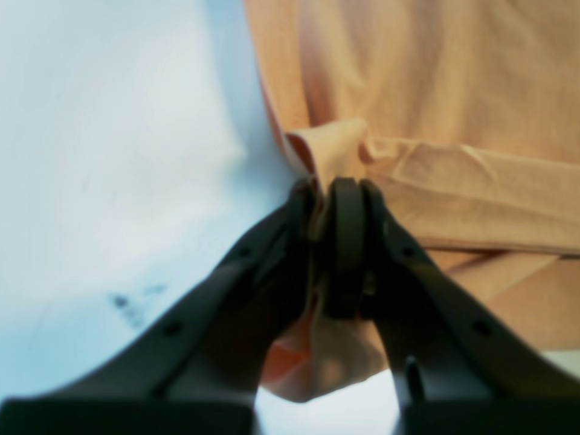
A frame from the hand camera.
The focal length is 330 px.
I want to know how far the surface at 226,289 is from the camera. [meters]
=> 0.073 meters
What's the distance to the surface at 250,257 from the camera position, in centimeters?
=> 8.5 centimeters
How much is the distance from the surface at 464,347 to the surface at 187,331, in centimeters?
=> 5.1 centimeters
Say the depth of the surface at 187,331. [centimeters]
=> 6.4 centimeters
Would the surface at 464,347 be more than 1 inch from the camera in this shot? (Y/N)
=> Y
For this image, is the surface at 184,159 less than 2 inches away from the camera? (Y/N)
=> N
